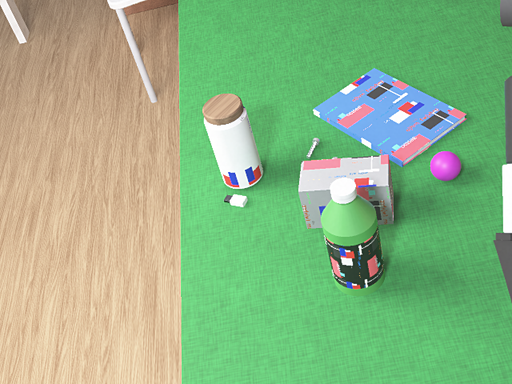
Does the width of the bottle exceed 100 mm? (yes/no)
Answer:
No
Measure the width of the ball from the image. Give it in millimeters.
Answer:
Around 40 mm
What's farther from the viewpoint: the ball or the bottle?
Answer:
The ball
What's the distance from my viewpoint to the USB stick, in millimeters?
Answer:
Around 1140 mm
